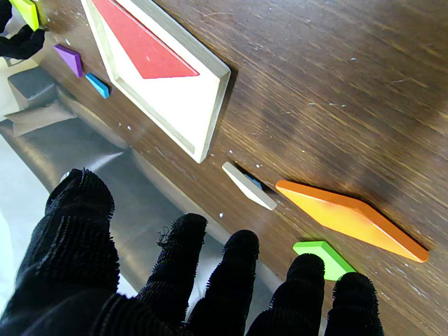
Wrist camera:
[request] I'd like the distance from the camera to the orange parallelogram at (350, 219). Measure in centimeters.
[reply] 17.3 centimeters
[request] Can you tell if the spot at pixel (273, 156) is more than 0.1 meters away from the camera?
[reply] yes
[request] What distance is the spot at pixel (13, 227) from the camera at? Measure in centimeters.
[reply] 52.4 centimeters
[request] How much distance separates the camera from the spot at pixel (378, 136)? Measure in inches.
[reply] 5.1 inches
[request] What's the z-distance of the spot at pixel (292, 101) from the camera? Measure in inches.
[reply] 5.9 inches
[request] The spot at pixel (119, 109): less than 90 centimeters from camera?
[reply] yes
